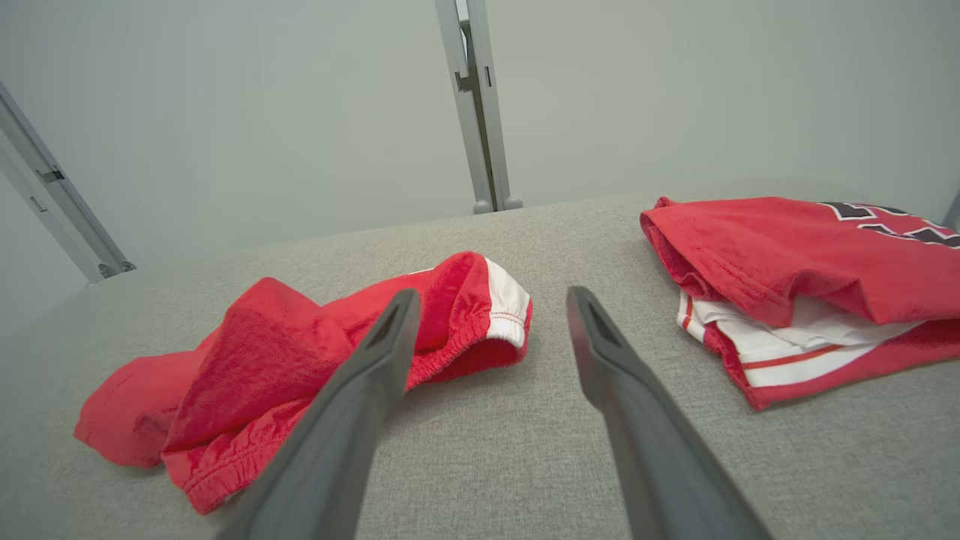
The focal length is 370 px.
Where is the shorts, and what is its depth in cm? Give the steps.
Pixel: (299, 361)
Edges: (107, 458), (501, 267)
Apparent size = √((501 - 107)² + (458 - 267)²) = 438 px
Physical size ≈ 26.2 cm
Distance = focal length · physical size / apparent size = 370 · 26.2 / 438 = 22.1 cm
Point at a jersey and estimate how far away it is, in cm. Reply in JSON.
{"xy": [809, 262], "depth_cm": 19.3}
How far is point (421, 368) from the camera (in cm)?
21.0
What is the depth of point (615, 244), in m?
0.337
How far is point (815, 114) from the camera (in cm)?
68.7
